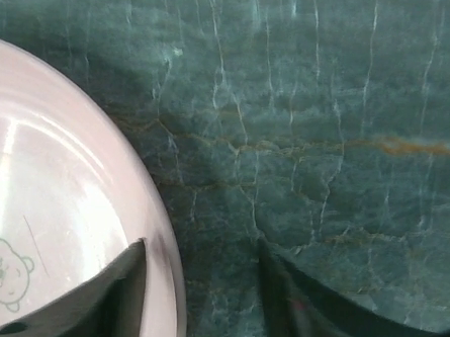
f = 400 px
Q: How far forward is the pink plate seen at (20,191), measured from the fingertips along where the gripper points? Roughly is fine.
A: The approach-axis offset between the TCP and the pink plate seen at (20,191) is 0.03 m.
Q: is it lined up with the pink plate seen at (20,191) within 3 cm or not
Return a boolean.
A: false
